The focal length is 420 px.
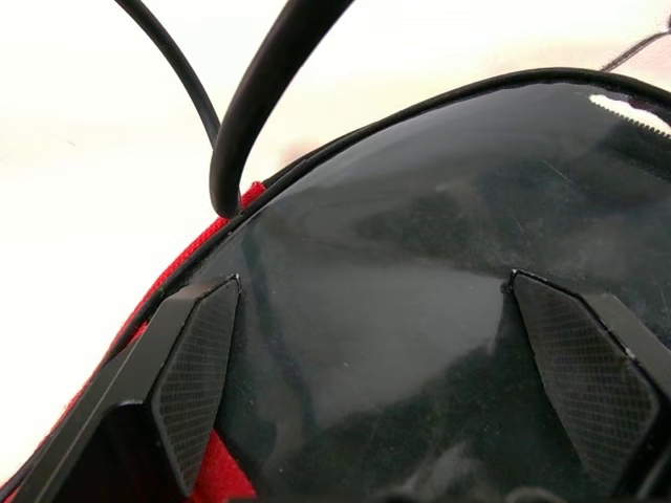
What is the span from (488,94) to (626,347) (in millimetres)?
108

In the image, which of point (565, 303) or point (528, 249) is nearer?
point (565, 303)

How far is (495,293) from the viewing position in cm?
10.7

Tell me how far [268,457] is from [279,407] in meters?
0.011

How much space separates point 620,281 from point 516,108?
0.065m

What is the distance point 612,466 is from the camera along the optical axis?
0.067 m

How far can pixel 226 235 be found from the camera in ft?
0.376

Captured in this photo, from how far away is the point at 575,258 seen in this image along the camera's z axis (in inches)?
4.40

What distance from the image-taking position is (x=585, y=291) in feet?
0.263

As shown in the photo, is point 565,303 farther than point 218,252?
No

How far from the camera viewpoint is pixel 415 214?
116 millimetres

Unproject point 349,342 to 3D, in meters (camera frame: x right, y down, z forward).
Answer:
(0.005, 0.022, 0.101)

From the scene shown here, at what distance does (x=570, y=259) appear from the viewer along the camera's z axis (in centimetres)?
11.2

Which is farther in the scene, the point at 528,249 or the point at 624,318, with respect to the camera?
the point at 528,249

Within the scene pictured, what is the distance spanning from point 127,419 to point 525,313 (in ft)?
0.276

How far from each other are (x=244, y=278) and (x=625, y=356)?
83 millimetres

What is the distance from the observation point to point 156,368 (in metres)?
0.064

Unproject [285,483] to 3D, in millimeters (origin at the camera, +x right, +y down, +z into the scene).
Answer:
(-9, 46, 82)

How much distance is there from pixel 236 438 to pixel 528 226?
0.095m

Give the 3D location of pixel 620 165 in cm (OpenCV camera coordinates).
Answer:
(8.9, -2.7, 12.6)

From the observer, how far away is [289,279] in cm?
10.8

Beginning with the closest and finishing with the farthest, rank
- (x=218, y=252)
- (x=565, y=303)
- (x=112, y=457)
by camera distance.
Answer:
(x=112, y=457) → (x=565, y=303) → (x=218, y=252)

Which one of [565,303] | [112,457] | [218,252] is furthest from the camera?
[218,252]
